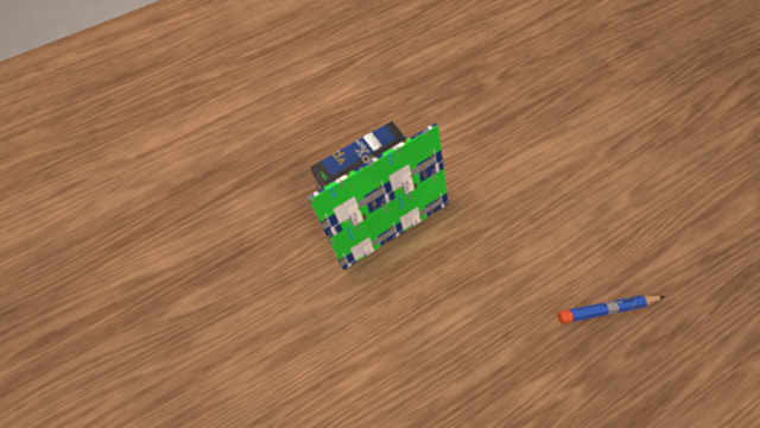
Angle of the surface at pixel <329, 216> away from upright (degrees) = 21
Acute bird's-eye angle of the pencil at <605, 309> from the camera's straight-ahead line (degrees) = 80
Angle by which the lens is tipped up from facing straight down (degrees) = 23
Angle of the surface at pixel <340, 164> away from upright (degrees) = 90
